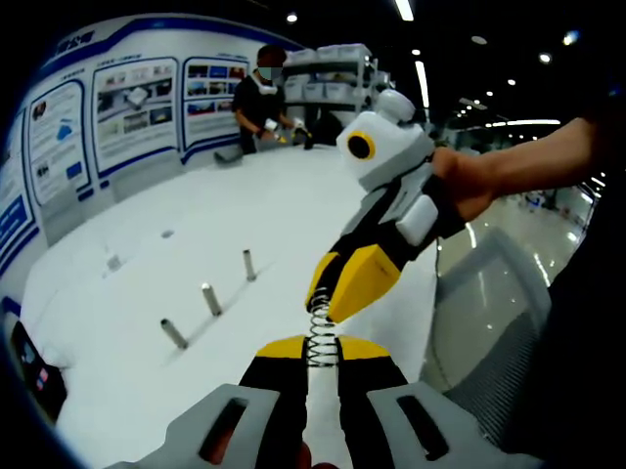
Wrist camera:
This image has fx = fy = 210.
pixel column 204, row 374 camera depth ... 0.187 meters
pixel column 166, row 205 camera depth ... 0.579 meters
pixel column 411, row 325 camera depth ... 0.267 meters
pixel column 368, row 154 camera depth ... 0.161 meters
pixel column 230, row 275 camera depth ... 0.341 meters
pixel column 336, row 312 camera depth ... 0.112 meters
